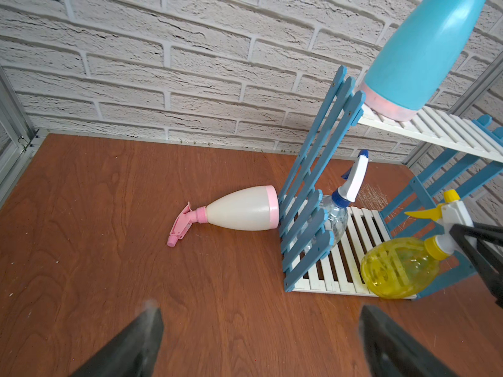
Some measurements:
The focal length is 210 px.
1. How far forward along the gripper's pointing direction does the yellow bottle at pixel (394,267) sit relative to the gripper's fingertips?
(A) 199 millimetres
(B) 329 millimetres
A
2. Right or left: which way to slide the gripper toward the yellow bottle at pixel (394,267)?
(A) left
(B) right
B
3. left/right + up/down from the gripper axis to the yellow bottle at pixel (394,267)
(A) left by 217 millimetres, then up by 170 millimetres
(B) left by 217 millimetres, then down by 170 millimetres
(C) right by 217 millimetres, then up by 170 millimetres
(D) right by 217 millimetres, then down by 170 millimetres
D
